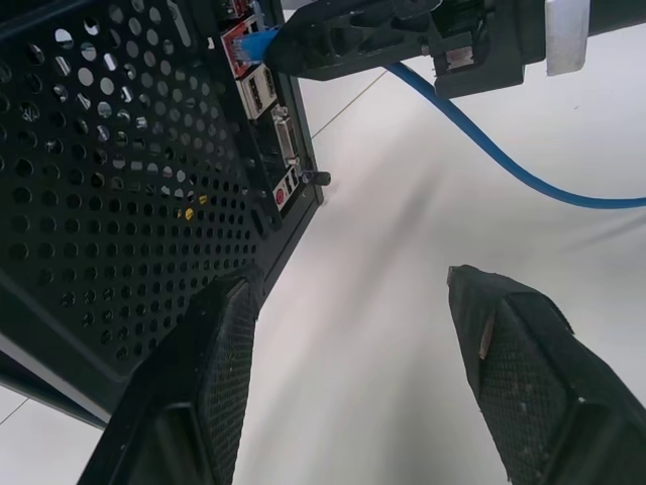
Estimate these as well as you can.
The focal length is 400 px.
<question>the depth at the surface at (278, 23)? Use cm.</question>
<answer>21.2 cm.</answer>
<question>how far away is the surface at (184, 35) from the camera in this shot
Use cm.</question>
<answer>15.8 cm.</answer>
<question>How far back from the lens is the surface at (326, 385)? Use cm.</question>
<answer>18.9 cm.</answer>
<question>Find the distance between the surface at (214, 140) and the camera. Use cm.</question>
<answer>18.3 cm.</answer>
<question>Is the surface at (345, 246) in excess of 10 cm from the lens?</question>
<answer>Yes.</answer>
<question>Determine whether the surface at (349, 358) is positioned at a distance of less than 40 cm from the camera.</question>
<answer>Yes.</answer>
